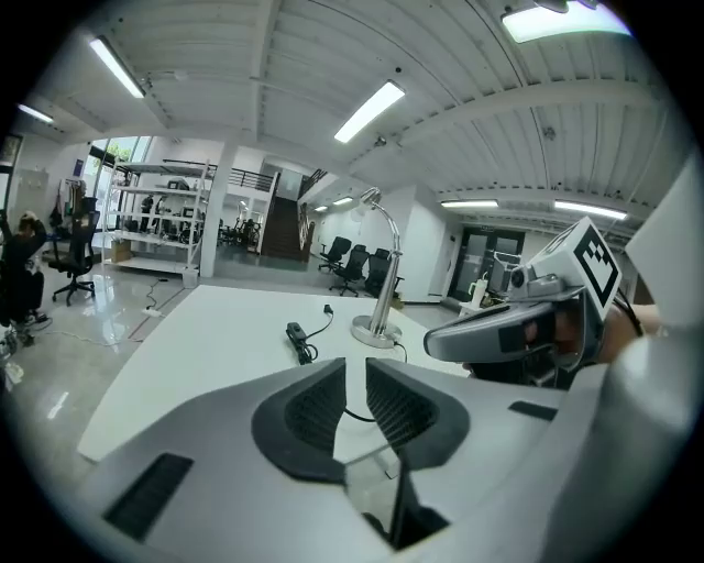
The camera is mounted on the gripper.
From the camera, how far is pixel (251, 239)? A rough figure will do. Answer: ~512 cm
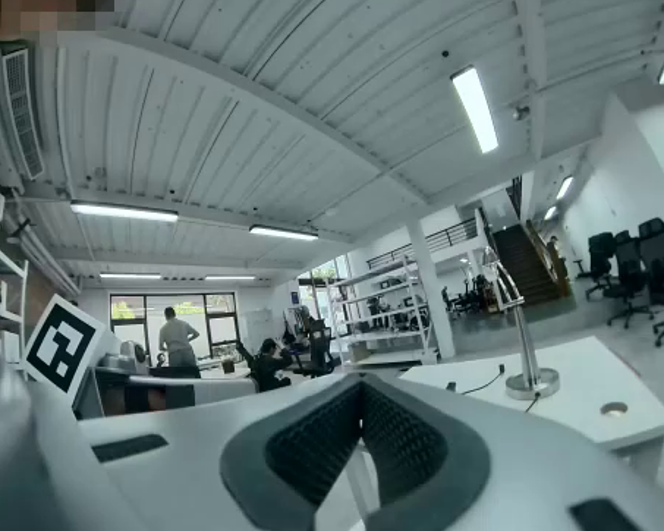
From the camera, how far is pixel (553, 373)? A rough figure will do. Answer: ~37 cm
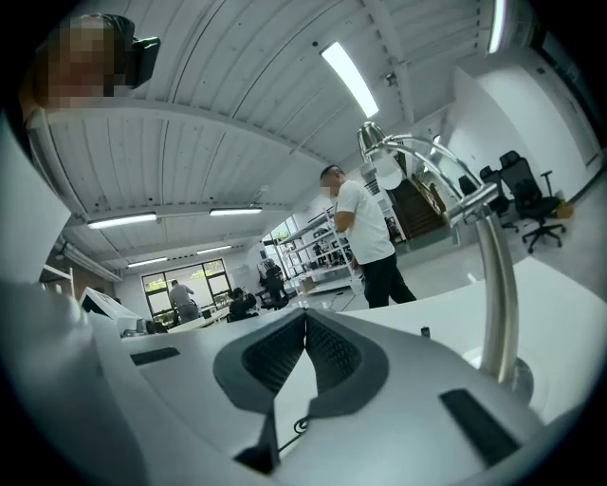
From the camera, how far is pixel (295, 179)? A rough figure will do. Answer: ~327 cm
